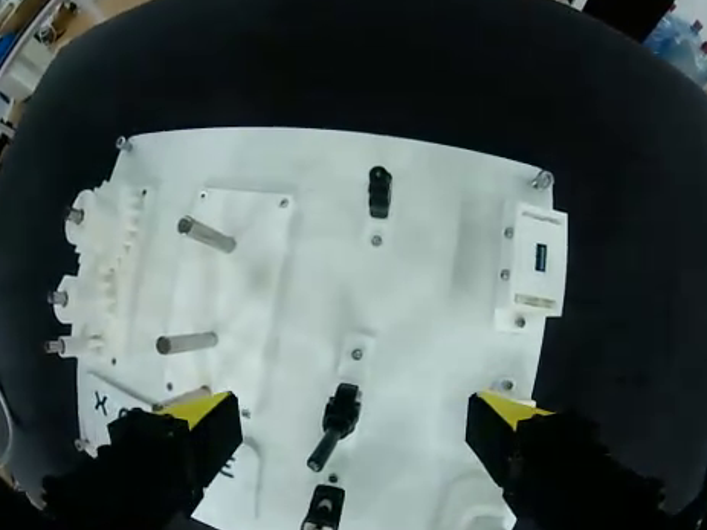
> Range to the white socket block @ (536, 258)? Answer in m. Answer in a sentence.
In camera coordinates, the white socket block @ (536, 258) has a depth of 0.129 m.
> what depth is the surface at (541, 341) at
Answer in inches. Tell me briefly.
The surface at (541, 341) sits 5.6 in from the camera.
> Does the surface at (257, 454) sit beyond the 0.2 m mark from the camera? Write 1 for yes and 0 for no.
0
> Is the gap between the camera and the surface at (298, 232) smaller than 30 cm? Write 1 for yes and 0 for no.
1
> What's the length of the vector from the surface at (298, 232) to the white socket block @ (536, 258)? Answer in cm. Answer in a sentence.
A string stretched from the surface at (298, 232) to the white socket block @ (536, 258) would measure 11.6 cm.
